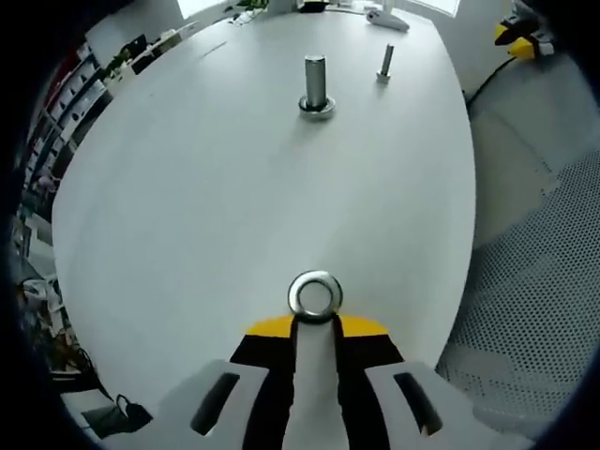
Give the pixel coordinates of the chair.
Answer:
(534, 309)

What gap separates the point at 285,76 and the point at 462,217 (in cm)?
28.2

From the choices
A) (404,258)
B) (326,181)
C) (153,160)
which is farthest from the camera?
(153,160)

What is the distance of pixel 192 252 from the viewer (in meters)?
0.151

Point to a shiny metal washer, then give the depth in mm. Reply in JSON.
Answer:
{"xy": [315, 294], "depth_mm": 136}

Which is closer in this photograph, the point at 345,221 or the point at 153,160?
the point at 345,221

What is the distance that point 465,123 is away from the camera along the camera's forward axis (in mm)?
184

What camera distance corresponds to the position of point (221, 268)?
0.146 m

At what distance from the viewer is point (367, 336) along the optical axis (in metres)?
0.084

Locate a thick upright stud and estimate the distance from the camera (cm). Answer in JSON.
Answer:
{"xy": [316, 85], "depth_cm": 14.4}

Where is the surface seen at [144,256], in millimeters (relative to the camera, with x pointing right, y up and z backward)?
(-176, -29, -152)

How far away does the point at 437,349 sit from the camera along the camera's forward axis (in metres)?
0.118

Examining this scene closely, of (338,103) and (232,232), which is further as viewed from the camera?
(338,103)

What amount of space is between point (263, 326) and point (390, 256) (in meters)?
0.104

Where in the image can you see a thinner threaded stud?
(385, 63)

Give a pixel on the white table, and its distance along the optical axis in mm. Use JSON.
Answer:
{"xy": [206, 187], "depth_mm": 169}

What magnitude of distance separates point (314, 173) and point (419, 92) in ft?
0.703

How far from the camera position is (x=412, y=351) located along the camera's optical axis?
4.78 inches

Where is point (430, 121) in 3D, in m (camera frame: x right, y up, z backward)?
(0.144, 0.130, -0.184)

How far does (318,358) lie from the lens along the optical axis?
0.408ft

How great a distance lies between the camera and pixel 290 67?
22.7cm

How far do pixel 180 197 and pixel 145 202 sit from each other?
2.41 inches
